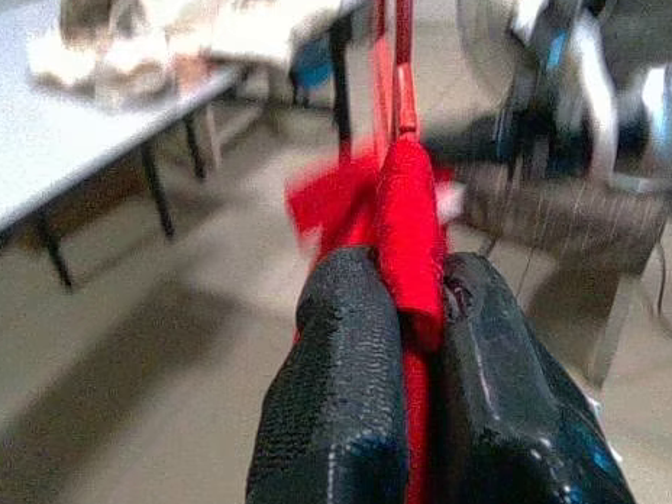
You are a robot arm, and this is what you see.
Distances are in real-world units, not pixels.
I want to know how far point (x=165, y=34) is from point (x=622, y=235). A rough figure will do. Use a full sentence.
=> From point (x=165, y=34) to point (x=622, y=235) it is 0.81 meters.
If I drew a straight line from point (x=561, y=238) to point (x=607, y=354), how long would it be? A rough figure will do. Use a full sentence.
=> Between point (x=561, y=238) and point (x=607, y=354), the distance is 0.27 meters.
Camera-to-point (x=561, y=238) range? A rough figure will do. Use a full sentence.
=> Looking through the camera, point (x=561, y=238) is about 1.06 meters away.
